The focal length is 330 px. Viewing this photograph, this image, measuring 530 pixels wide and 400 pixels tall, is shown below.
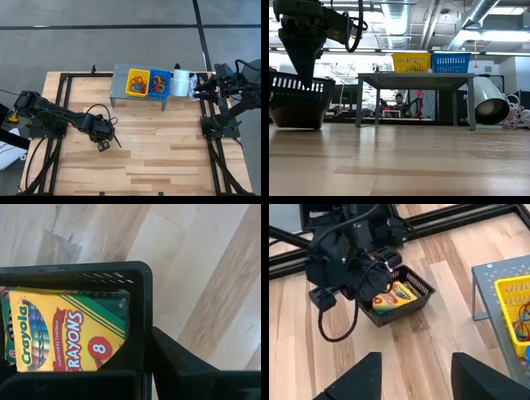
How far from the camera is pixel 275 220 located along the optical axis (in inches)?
96.73

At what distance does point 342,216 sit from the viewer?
49.2 centimetres

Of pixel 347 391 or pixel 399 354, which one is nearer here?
pixel 347 391

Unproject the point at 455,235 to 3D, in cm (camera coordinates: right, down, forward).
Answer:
(14.9, -17.7, 88.0)

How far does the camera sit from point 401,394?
62.0 cm

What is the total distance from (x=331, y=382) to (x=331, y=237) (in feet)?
1.054

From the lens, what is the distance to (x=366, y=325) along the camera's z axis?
73.6cm

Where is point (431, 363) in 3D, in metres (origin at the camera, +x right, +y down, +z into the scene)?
(0.063, 0.123, 0.652)

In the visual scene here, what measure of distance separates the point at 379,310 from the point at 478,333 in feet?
0.690

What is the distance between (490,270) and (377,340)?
0.281m

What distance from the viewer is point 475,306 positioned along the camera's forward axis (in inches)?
28.36

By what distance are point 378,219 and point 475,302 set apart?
0.329m

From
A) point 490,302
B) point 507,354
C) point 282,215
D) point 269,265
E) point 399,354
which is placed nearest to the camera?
point 507,354

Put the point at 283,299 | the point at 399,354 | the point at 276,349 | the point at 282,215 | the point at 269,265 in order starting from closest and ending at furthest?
the point at 399,354
the point at 276,349
the point at 283,299
the point at 269,265
the point at 282,215

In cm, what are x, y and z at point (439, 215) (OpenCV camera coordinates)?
(11.1, -24.1, 91.7)

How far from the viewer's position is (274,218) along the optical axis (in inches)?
97.64

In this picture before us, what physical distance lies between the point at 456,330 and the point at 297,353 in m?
0.354

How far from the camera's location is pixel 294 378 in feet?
2.221

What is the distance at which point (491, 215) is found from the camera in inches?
35.30

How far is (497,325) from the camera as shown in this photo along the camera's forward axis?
0.504m

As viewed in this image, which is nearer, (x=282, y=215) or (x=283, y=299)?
(x=283, y=299)

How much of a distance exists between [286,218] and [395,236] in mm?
1859

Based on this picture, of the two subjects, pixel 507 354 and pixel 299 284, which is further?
pixel 299 284
